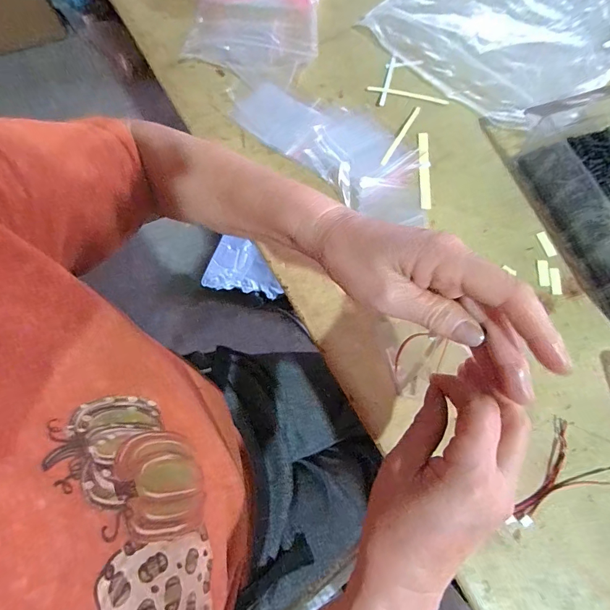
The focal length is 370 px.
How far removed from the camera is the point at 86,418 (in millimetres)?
241

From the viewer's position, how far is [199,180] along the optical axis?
11.47 inches

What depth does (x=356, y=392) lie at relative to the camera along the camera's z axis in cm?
34.9

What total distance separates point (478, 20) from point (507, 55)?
7.2cm

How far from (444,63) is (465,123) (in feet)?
0.31

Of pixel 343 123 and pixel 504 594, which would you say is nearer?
pixel 504 594

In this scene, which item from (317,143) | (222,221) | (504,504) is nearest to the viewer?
(504,504)

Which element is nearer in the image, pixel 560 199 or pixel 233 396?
pixel 560 199

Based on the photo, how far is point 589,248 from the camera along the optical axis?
1.205 ft

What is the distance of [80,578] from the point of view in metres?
0.20

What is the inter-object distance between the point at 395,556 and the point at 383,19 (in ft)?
1.87

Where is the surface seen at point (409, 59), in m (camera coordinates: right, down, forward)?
(0.135, -0.318, 0.479)

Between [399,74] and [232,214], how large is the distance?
330mm

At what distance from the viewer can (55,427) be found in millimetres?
219

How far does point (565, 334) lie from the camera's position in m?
0.36

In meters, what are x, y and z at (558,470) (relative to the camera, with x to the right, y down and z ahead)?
(0.217, 0.142, 0.319)

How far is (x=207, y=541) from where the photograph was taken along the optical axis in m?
0.30

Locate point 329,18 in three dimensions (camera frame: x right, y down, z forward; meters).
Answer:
(0.032, -0.388, 0.503)

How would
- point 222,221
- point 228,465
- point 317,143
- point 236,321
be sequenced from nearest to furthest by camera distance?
point 222,221
point 228,465
point 317,143
point 236,321

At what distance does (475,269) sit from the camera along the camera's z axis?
0.634 feet

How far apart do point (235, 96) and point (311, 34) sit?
129mm

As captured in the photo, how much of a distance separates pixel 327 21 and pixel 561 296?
0.46m

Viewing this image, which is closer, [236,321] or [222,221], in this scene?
[222,221]
